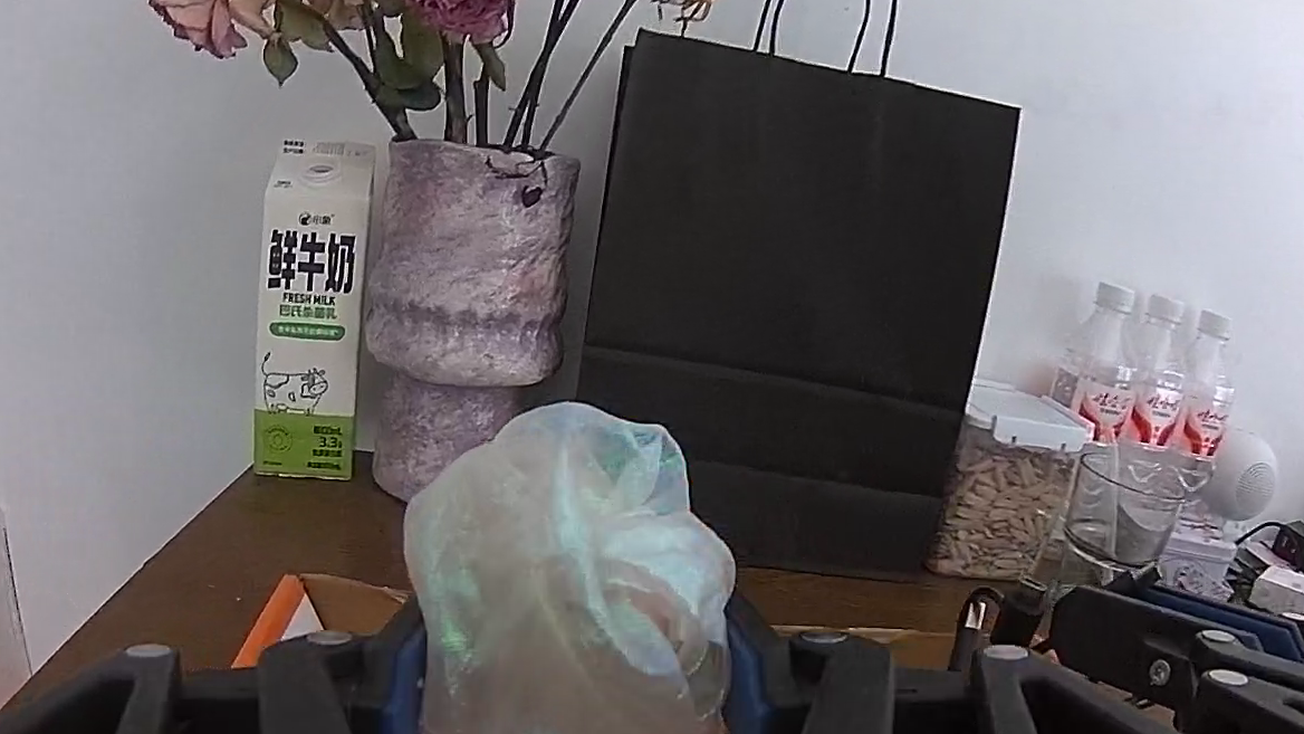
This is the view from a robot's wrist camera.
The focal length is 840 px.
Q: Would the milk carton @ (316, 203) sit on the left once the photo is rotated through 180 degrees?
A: no
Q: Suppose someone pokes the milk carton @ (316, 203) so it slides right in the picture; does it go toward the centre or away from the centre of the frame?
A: toward the centre
